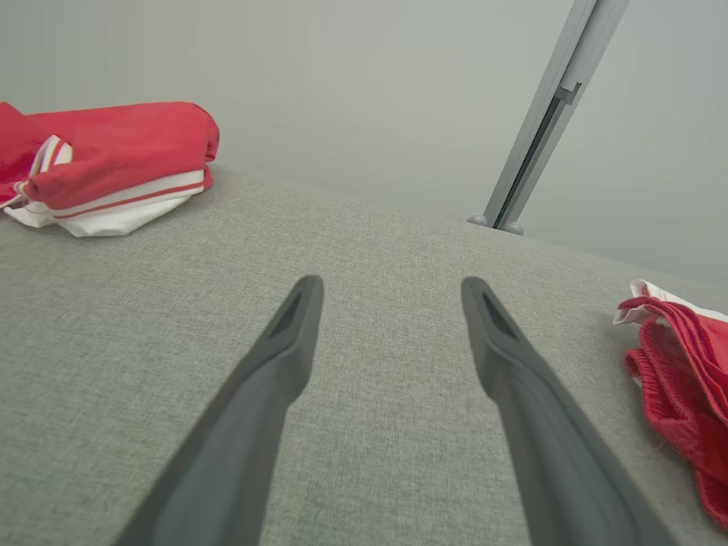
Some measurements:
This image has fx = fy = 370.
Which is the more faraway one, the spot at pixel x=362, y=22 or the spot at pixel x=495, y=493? The spot at pixel x=362, y=22.
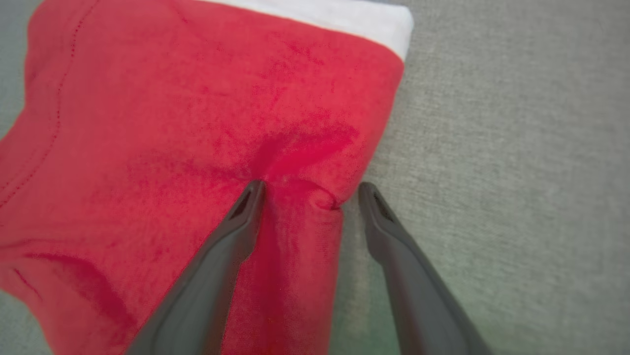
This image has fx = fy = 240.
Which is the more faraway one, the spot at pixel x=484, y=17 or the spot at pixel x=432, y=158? The spot at pixel x=484, y=17.
